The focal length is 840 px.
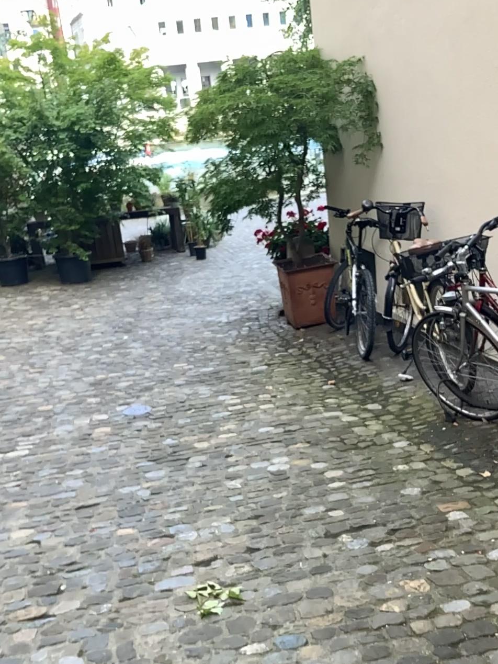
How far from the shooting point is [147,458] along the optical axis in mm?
4558

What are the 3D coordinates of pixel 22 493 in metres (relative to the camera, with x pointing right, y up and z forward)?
(-1.14, -0.81, 4.23)

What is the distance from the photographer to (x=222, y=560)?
328cm

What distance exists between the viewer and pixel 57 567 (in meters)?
3.35

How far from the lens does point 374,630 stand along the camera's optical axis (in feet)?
8.69

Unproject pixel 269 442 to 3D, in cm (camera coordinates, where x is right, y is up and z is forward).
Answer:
(11, -61, 461)

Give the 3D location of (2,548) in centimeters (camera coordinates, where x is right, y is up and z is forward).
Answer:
(-105, -93, 359)

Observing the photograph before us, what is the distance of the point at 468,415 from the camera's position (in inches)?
179

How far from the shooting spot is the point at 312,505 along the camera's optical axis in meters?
3.73

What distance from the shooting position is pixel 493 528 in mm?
3278

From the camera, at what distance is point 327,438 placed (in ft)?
15.0

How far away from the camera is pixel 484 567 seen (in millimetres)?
2971
